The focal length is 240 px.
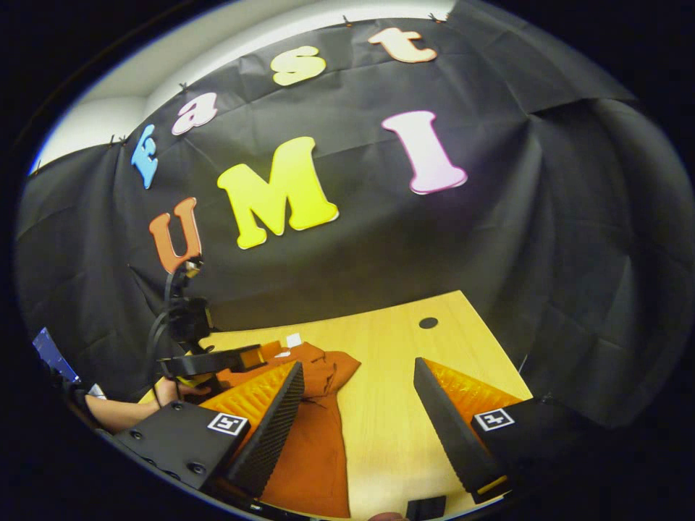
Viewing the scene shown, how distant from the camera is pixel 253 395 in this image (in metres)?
0.094

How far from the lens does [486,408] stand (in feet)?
0.230

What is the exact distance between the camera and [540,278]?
63.4cm

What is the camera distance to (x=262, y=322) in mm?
846

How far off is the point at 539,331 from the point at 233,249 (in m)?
1.216

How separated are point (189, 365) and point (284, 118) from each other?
801 millimetres

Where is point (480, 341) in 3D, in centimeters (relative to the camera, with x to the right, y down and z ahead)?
(30.8, 21.2, 44.8)

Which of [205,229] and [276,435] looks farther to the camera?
[205,229]

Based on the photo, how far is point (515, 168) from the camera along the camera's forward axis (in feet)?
1.838

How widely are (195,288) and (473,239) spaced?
104.9 centimetres

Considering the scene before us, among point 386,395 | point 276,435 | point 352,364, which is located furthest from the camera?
point 352,364

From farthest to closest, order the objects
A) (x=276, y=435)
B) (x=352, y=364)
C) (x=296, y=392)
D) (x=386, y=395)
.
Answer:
(x=352, y=364), (x=386, y=395), (x=296, y=392), (x=276, y=435)

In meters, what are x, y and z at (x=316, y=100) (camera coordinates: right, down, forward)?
(-0.114, -0.608, 0.601)

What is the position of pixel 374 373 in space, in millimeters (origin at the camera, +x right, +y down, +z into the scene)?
(60, 293, 471)

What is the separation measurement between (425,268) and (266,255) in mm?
515

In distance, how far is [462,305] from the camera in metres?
0.621

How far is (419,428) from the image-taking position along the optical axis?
11.05 inches

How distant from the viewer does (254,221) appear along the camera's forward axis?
0.716m

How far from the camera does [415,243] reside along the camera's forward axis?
68.0cm

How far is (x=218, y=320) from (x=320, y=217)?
64.9 cm

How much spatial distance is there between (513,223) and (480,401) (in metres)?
0.756

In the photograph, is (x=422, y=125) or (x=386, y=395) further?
(x=422, y=125)

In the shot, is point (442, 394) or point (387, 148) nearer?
point (442, 394)
